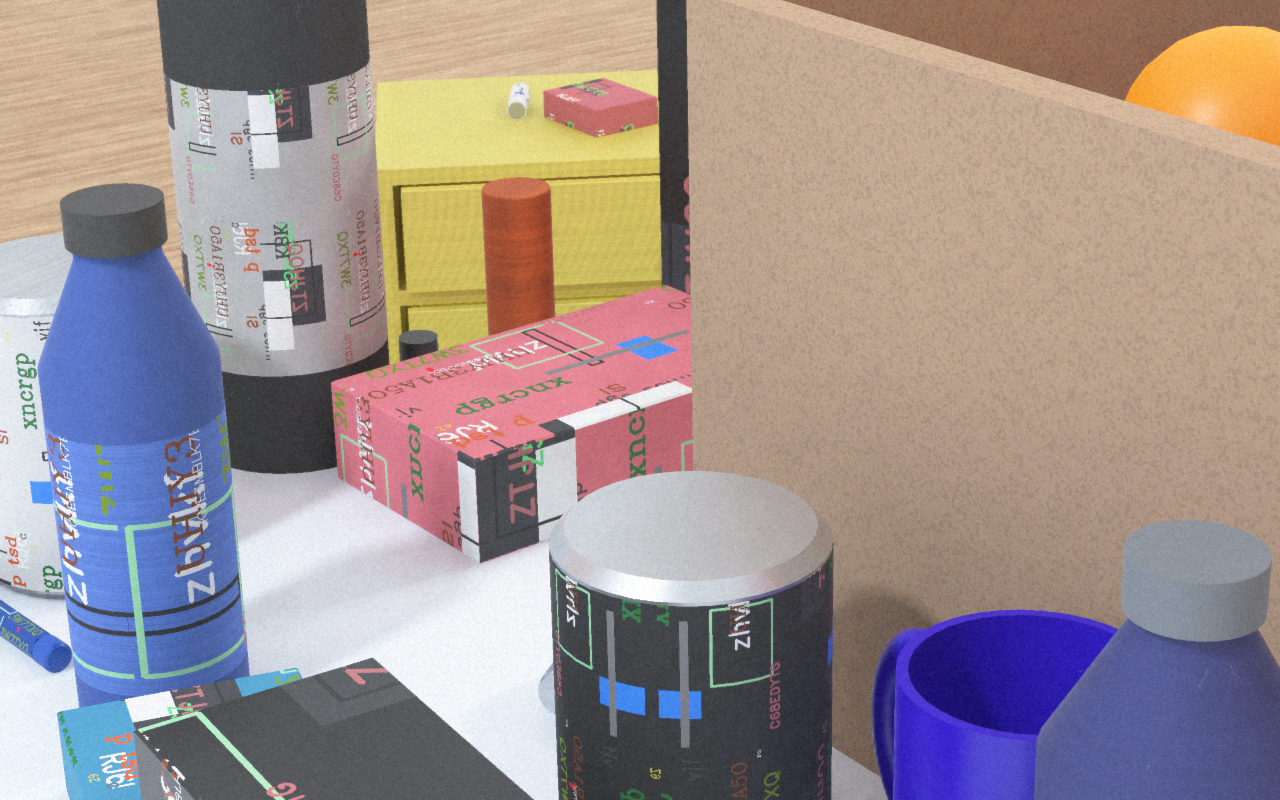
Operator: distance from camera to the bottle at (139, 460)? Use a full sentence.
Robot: In camera coordinates, the bottle at (139, 460) has a depth of 73.7 cm.
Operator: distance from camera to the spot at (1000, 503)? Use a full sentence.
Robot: In camera coordinates, the spot at (1000, 503) has a depth of 66.7 cm.
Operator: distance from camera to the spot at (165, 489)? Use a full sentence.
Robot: In camera coordinates, the spot at (165, 489) has a depth of 74.3 cm.
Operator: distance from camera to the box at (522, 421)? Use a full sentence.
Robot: In camera coordinates, the box at (522, 421) has a depth of 89.3 cm.
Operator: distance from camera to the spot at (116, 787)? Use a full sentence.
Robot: In camera coordinates, the spot at (116, 787) has a depth of 69.5 cm.
